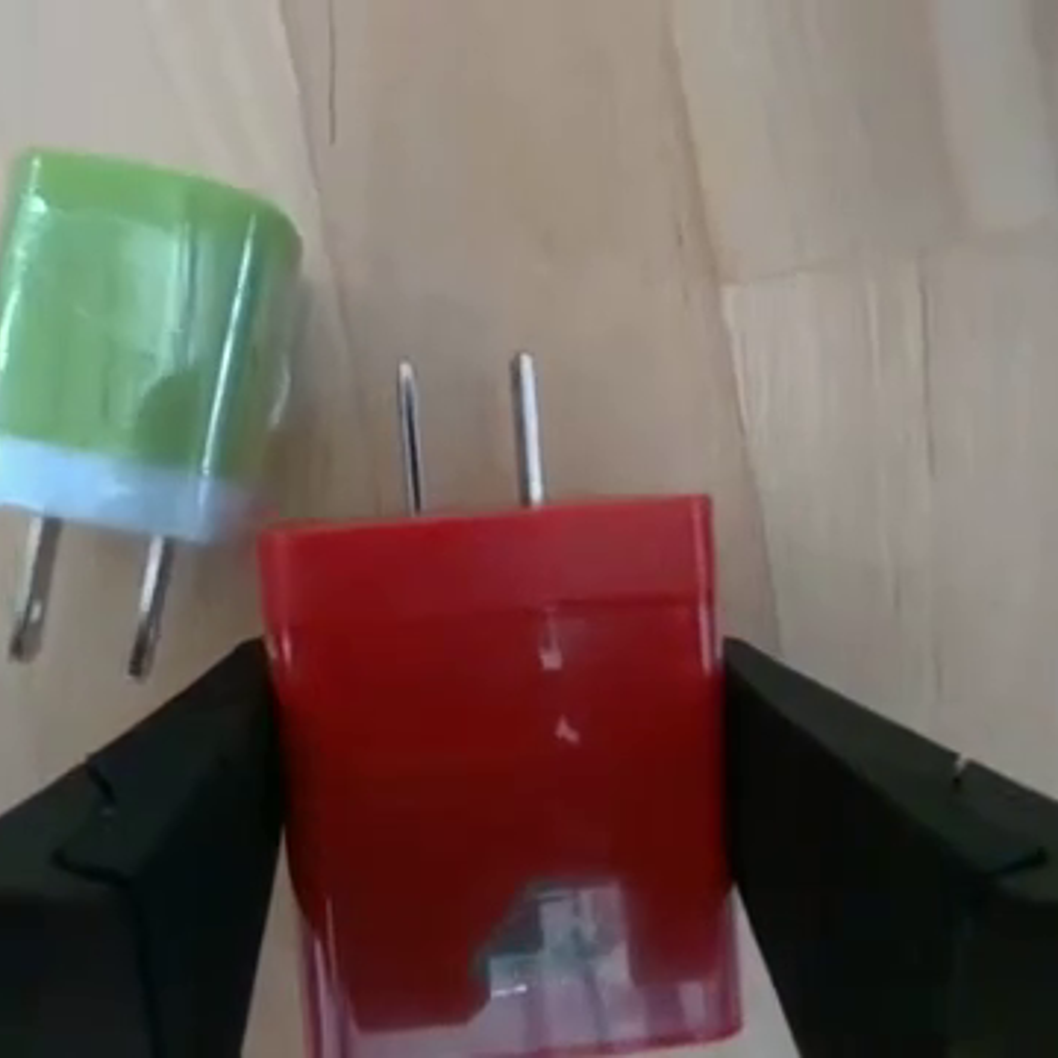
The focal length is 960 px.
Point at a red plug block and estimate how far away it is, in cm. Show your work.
Position in the image: (495, 645)
Edge pixels: (288, 801), (721, 768)
Span in pixels = sqrt((721 - 288)^2 + (801 - 768)^2) = 434 px
Real span ≈ 4.1 cm
Distance = focal length * real span / span in pixels = 960 * 4.1 / 434 = 9.1 cm
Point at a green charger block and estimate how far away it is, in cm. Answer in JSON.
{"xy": [130, 380], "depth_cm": 8.9}
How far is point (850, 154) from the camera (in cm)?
12.1
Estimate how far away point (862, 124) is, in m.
0.12
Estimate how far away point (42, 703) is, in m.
0.12
